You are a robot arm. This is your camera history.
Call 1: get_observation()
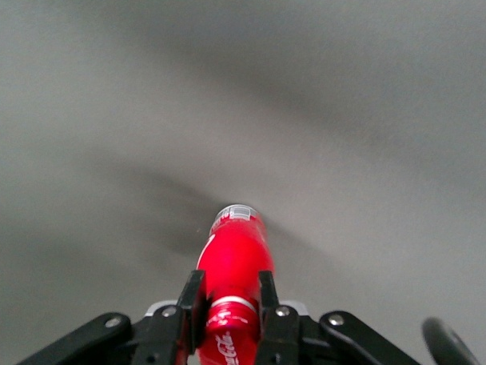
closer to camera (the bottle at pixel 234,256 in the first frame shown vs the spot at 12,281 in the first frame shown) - the bottle at pixel 234,256 in the first frame shown
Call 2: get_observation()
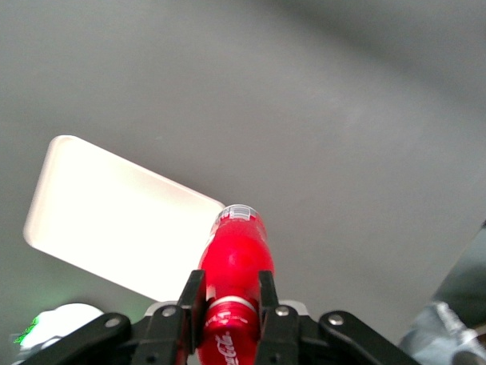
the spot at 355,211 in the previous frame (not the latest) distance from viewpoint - 30 cm
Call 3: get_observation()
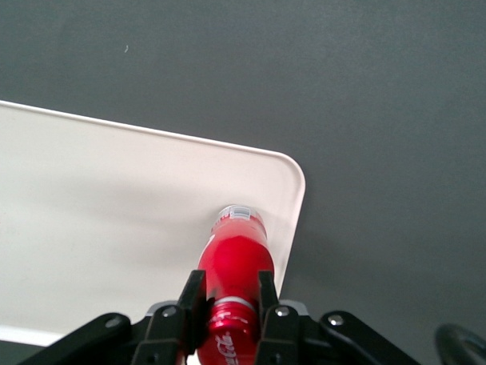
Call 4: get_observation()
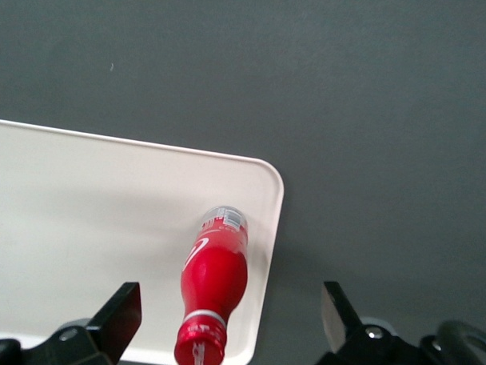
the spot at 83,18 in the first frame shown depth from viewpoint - 27 cm
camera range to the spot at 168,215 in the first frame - 30 cm
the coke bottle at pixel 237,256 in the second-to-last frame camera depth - 17 cm
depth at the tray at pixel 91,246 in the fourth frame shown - 33 cm
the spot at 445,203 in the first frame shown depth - 30 cm
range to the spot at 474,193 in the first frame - 30 cm
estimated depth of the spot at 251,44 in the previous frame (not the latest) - 28 cm
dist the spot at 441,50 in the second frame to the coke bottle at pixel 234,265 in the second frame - 59 cm
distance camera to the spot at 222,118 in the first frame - 29 cm
